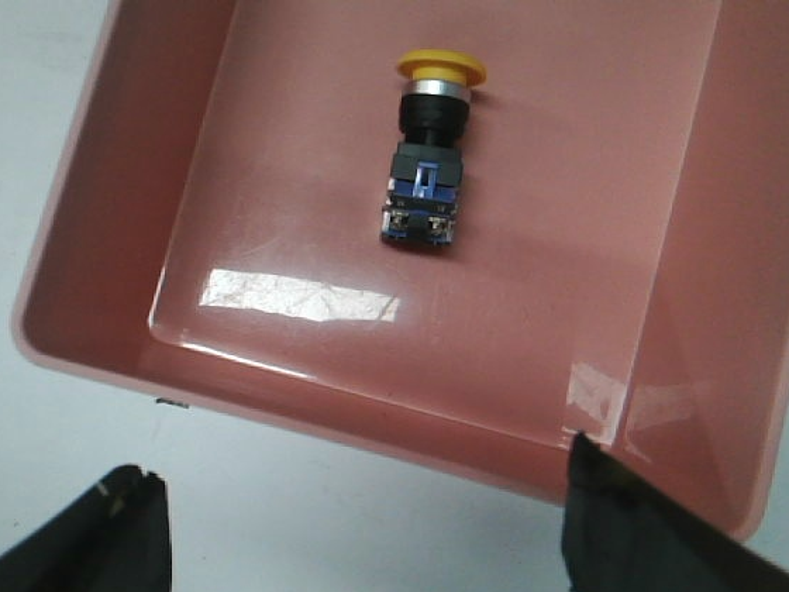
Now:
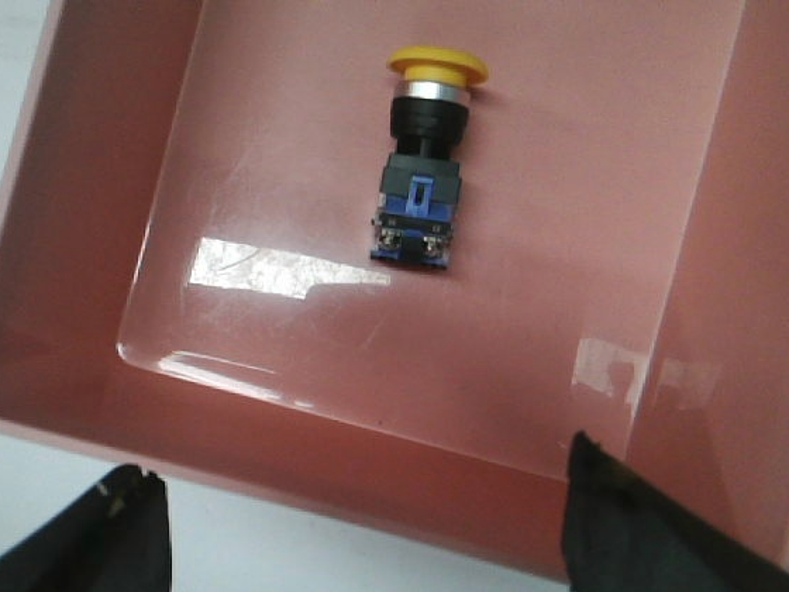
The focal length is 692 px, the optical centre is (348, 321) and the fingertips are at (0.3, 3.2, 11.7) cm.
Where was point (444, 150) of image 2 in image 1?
[448, 140]
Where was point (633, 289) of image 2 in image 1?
[622, 272]
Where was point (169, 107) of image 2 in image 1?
[200, 108]
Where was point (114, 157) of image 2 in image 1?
[153, 146]
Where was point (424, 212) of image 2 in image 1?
[430, 193]
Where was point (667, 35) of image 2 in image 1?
[648, 43]
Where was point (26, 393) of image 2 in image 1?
[74, 344]
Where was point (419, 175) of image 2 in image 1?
[425, 161]
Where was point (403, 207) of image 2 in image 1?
[411, 190]
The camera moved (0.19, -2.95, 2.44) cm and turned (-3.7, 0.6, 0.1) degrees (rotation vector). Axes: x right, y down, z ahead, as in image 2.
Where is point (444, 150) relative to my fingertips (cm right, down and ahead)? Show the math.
Same point in image 1: (448, 140)
Lens distortion: small
Without the rotation = (448, 140) rotated by (3.7, -0.6, -0.1) degrees = (442, 92)
Parallax in y = 92 - 150 = -58 px
Pixels from centre = 92 - 321 = -229 px
Depth = (focal length * move down - pixels from centre * move ahead) / parallax = (692 * (-2.95) - (-229) * 2.44) / (-58) = (-2041.4 - (-558.76)) / (-58) = -1482.64 / (-58) = 25.6 cm
Right of the camera = (x - centre x) * depth / focal length = (444 - 348) * 25.6 / 692 = 3.6 cm
Down from the camera = (y - centre y) * depth / focal length = (150 - 321) * 25.6 / 692 = -6.3 cm
Offset = (right, down, depth) - fingertips = (3.6, -6.3, 25.6) - (0.3, 3.2, 11.7) = (3.3, -9.5, 13.9) cm
If I closed now, would that point be between the fingertips? no
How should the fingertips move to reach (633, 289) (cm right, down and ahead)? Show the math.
Same point in image 1: (622, 272)
Lens distortion: small
Without the rotation = (622, 272) rotated by (3.7, -0.6, -0.1) degrees = (615, 227)
Parallax in y = 227 - 289 = -62 px
Pixels from centre = 227 - 321 = -94 px
Depth = (focal length * move down - pixels from centre * move ahead) / parallax = (692 * (-2.95) - (-94) * 2.44) / (-62) = (-2041.4 - (-229.36)) / (-62) = -1812.04 / (-62) = 29.2 cm
Right of the camera = (x - centre x) * depth / focal length = (633 - 348) * 29.2 / 692 = 12.0 cm
Down from the camera = (y - centre y) * depth / focal length = (289 - 321) * 29.2 / 692 = -1.4 cm
Offset = (right, down, depth) - fingertips = (12.0, -1.4, 29.2) - (0.3, 3.2, 11.7) = (11.7, -4.6, 17.5) cm
If I closed now, would that point be between the fingertips? no
